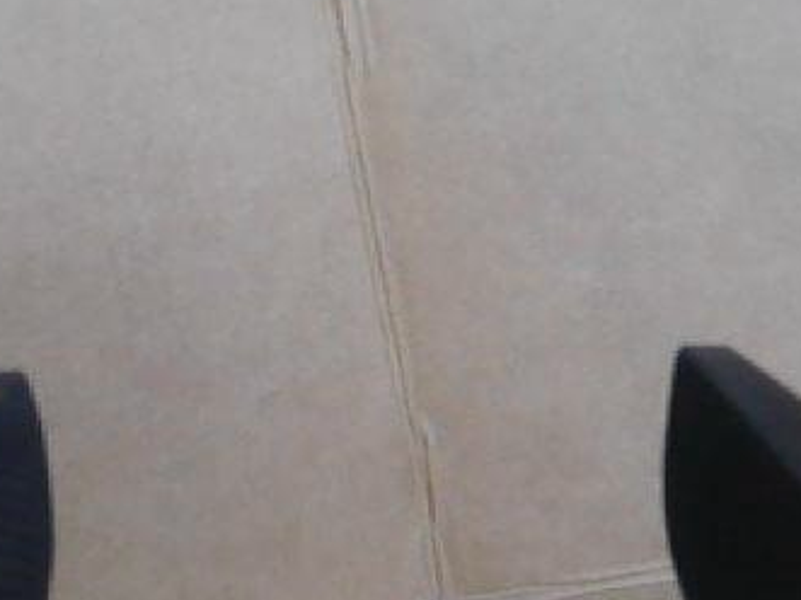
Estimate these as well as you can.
### how far from the board located at (352,73) are the gripper tips right now
Answer in inches.
5.4

